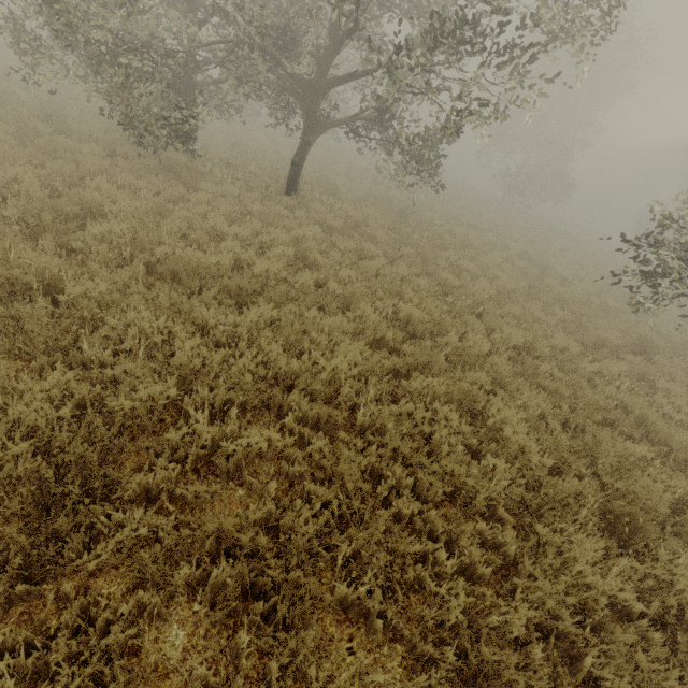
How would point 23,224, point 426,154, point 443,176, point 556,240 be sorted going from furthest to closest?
1. point 443,176
2. point 556,240
3. point 426,154
4. point 23,224

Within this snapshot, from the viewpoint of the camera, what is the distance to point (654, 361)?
9.31 m

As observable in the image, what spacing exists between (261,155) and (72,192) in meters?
11.1

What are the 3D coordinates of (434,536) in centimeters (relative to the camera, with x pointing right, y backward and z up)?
(93, -352, -197)

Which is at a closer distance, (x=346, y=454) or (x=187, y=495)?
(x=187, y=495)

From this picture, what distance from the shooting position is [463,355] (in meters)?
6.13

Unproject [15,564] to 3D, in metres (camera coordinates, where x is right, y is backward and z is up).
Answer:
(-2.01, -2.10, -1.35)

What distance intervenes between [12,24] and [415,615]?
1513cm

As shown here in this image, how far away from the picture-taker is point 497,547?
143 inches

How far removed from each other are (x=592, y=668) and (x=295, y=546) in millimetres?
2624

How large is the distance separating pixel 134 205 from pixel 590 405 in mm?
9634

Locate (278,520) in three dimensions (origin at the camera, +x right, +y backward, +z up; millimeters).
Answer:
(-586, -3098, -1592)

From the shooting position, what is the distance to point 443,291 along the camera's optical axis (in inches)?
368

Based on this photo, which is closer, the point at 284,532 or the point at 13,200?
the point at 284,532

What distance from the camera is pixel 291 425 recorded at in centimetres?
402

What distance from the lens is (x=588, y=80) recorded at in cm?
2938

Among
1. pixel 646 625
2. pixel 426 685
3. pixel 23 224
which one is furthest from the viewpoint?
pixel 23 224

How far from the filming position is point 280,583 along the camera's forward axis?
8.79 ft

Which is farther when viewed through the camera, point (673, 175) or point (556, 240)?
point (673, 175)

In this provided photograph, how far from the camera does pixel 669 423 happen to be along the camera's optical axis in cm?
643

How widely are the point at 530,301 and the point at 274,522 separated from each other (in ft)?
32.6

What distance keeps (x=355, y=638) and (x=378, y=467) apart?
1.50m

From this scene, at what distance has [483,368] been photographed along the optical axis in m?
5.88
